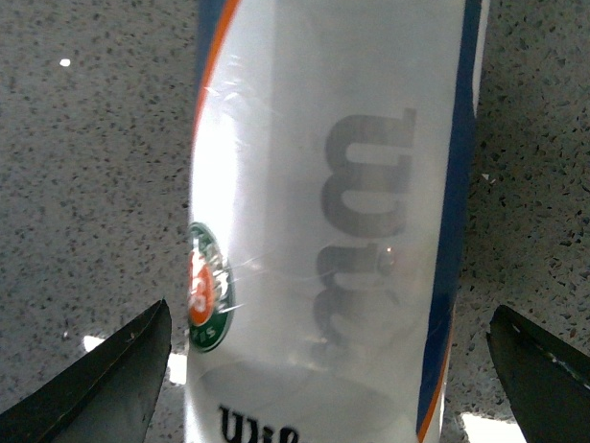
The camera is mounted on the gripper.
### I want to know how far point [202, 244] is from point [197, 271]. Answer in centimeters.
0.7 cm

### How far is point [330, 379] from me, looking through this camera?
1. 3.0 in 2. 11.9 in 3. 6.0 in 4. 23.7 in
1. 3.0 in

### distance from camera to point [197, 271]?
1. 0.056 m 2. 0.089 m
2. 0.089 m

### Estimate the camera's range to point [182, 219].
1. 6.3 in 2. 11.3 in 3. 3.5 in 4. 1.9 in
1. 6.3 in

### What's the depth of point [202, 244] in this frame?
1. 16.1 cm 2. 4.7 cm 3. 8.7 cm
3. 8.7 cm

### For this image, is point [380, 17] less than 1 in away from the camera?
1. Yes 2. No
2. No

